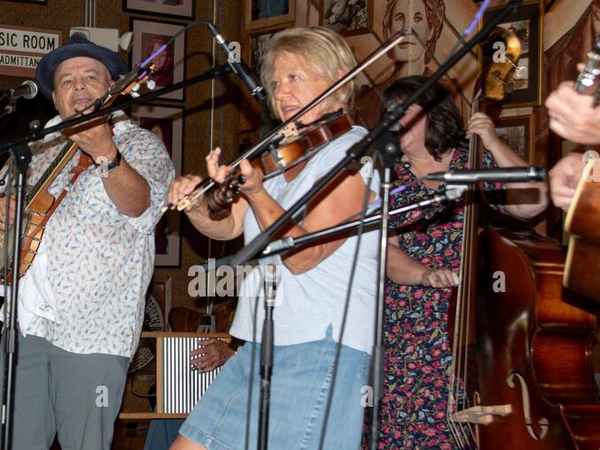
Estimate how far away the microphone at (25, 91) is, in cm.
289.9
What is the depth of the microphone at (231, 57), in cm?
259.2
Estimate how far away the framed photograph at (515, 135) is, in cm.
676.6
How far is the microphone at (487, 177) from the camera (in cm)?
203.1
